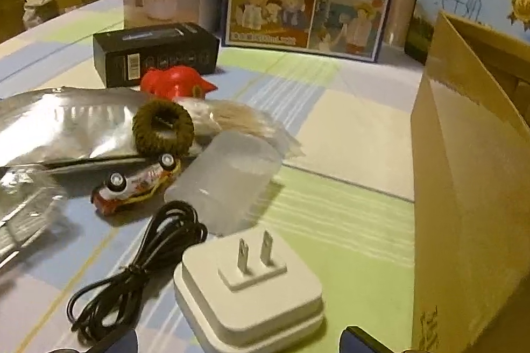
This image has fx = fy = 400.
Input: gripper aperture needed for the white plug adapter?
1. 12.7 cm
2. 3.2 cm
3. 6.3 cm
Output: 3.
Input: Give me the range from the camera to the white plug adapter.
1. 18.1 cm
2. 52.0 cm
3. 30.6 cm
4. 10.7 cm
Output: 1.
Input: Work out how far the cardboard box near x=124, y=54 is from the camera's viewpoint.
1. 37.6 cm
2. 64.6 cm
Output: 1.
